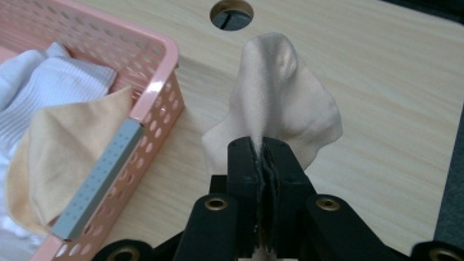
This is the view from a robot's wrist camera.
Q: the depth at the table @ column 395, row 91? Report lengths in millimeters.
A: 269 millimeters.
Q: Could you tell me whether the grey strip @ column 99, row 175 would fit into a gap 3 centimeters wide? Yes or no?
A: Yes.
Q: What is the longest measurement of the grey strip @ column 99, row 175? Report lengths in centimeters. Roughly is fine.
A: 8 centimeters.
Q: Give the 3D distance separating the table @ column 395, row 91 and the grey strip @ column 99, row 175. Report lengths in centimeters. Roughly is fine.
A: 27 centimeters.
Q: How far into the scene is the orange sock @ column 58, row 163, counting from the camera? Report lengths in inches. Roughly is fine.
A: 8 inches.
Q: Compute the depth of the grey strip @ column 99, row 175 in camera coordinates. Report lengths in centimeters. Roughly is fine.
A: 16 centimeters.
